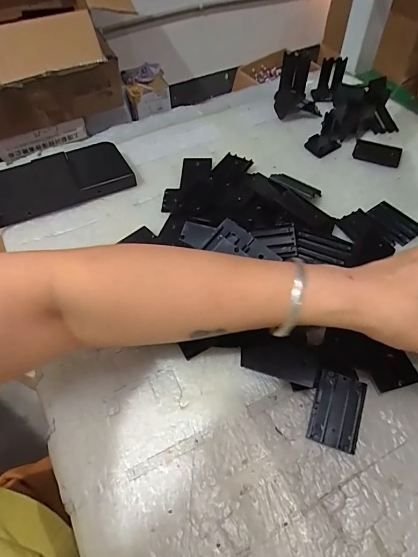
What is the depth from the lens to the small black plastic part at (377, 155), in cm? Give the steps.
Edge pixels: (353, 149), (400, 159)
True size across the line of sight ~ 5.9 cm
Size in pixels = sqrt((400 - 353)**2 + (159 - 149)**2) = 48 px
Focal length ~ 380 px
Depth = focal length * true size / size in pixels = 380 * 5.9 / 48 = 46.7 cm
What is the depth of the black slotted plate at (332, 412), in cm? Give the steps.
Edge pixels: (345, 375), (330, 447)
True size across the line of sight ~ 5.7 cm
Size in pixels = sqrt((345 - 330)**2 + (447 - 375)**2) = 74 px
Depth = focal length * true size / size in pixels = 380 * 5.7 / 74 = 29.3 cm
